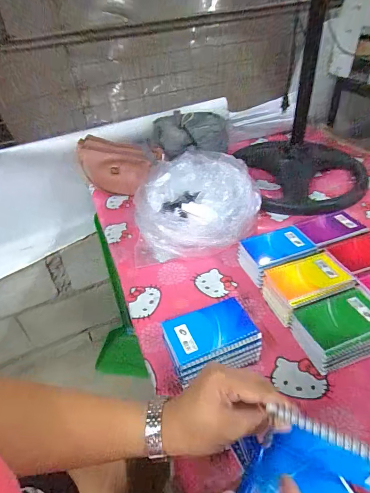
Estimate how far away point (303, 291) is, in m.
0.593
